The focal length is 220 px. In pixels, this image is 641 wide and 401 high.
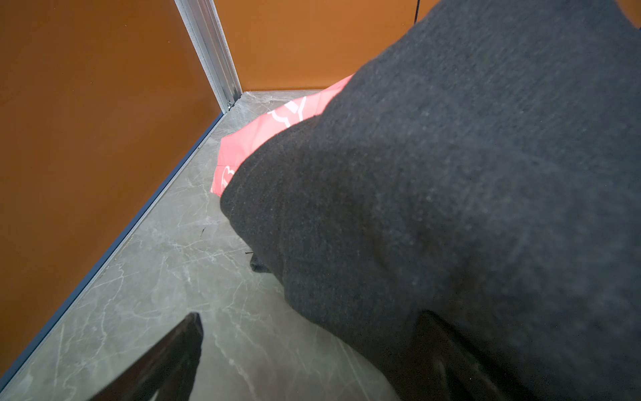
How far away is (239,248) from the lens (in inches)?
8.34

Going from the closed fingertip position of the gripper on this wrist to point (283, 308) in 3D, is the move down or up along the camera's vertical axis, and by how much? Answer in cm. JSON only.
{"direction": "down", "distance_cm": 3.0}

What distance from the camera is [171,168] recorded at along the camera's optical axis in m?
0.36

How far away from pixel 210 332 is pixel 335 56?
41.1cm

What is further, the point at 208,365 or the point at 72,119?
the point at 72,119

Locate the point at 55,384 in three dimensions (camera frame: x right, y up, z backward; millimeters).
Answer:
(-185, -125, -160)

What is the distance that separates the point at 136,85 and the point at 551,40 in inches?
15.73

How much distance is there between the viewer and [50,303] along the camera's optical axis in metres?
0.23

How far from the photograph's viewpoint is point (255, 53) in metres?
0.42

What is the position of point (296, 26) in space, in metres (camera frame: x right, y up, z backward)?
(-0.030, 0.265, -0.374)

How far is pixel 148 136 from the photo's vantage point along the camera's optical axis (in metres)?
0.32

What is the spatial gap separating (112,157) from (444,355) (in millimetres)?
372

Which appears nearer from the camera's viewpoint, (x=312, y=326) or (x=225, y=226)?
(x=312, y=326)

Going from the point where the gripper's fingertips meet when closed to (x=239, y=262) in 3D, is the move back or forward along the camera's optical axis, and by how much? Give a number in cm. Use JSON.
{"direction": "forward", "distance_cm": 10.9}

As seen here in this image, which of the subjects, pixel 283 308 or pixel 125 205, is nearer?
pixel 283 308

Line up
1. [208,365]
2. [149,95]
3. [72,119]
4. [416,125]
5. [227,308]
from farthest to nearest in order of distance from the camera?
[149,95]
[72,119]
[227,308]
[208,365]
[416,125]

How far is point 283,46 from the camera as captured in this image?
0.40 metres

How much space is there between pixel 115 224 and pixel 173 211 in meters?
0.10

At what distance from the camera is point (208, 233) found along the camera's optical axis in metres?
0.23

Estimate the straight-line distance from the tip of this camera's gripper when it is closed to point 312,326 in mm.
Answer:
79

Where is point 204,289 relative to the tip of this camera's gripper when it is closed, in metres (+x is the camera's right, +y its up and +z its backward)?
(-0.093, -0.023, -0.097)

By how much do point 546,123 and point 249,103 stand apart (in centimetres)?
39.5

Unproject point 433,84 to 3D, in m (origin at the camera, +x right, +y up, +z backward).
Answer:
(0.042, 0.037, -0.079)

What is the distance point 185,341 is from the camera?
0.263 ft

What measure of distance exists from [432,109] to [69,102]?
34.5 cm

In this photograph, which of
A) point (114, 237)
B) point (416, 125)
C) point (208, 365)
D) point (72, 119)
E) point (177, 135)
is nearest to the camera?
point (416, 125)

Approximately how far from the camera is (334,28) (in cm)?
36.5
